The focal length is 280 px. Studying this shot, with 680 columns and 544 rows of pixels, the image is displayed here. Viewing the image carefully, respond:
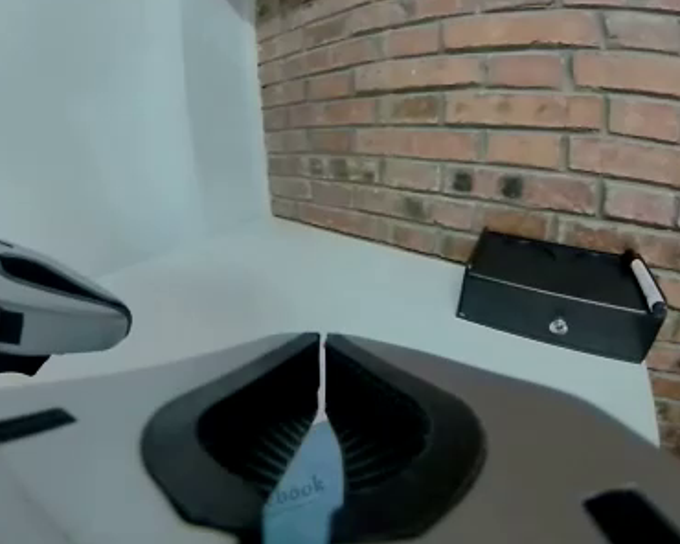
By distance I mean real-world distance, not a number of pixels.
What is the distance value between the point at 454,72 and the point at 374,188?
25.7cm

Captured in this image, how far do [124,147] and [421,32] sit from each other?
0.62 m

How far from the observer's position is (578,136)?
286 millimetres

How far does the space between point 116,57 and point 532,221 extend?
0.83 m

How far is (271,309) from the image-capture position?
396 mm

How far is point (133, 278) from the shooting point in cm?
45.7

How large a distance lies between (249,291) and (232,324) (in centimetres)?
7.9

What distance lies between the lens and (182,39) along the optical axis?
0.42 meters

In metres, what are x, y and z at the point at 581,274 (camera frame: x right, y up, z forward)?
(0.299, -0.020, 0.292)

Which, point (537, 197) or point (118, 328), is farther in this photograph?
point (537, 197)

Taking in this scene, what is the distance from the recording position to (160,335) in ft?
1.12

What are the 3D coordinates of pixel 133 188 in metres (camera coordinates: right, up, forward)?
(-0.447, 0.158, 0.492)

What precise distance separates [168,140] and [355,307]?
0.53 meters

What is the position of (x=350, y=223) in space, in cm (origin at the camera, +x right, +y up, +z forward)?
(2.2, 10.5, 59.7)

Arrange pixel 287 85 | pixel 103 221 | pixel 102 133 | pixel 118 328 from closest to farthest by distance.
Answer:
pixel 118 328 → pixel 102 133 → pixel 103 221 → pixel 287 85

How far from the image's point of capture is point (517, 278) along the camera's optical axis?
30.6 centimetres

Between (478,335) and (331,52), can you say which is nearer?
(478,335)

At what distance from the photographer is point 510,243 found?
1.241ft

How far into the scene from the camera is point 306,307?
1.306 ft

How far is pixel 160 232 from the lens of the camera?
571 mm

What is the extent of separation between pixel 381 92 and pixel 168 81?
466 mm

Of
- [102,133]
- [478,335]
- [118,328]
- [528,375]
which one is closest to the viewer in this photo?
[118,328]

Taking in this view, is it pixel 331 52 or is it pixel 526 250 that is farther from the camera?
pixel 331 52
